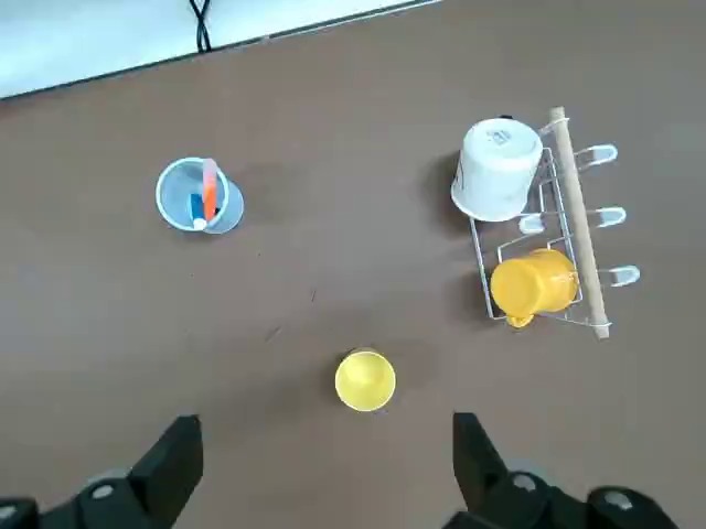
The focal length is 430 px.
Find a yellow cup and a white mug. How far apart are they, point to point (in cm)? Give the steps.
Yellow cup: pixel (366, 380), depth ≈ 58.0 cm
White mug: pixel (496, 169), depth ≈ 45.7 cm
Difference in the image plane ≈ 29.4 cm
Depth difference = 58.0 - 45.7 = 12.3 cm
Straight-line distance = √(difference in the image plane² + depth difference²) = √(29.4² + 12.3²) = 31.9 cm
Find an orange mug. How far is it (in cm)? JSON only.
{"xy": [534, 283], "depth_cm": 45.8}
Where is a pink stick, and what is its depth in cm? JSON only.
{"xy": [210, 192], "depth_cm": 53.1}
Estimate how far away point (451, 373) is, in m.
0.620
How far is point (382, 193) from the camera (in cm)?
61.7
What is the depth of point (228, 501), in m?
0.621
